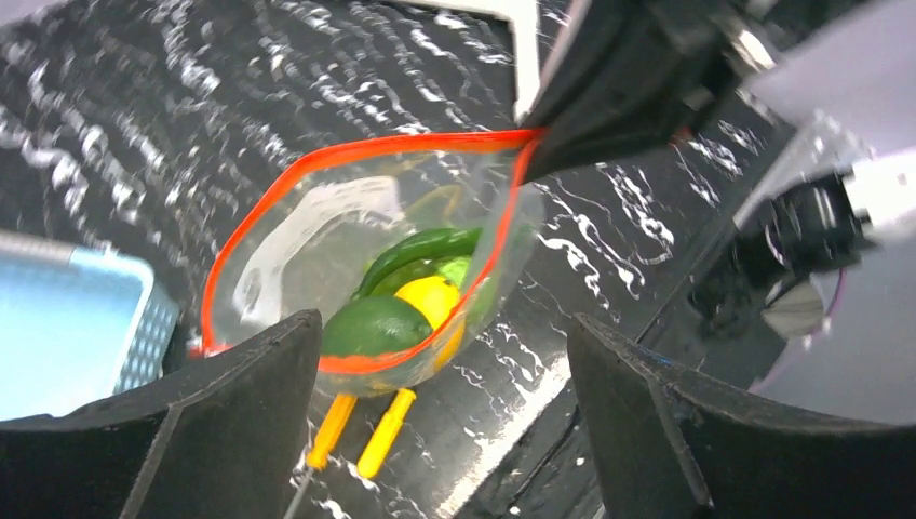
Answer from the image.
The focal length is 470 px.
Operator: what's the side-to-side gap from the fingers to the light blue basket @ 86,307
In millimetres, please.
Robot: Left: 325 mm
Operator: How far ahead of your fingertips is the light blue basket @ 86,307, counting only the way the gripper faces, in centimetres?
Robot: 15.4 cm
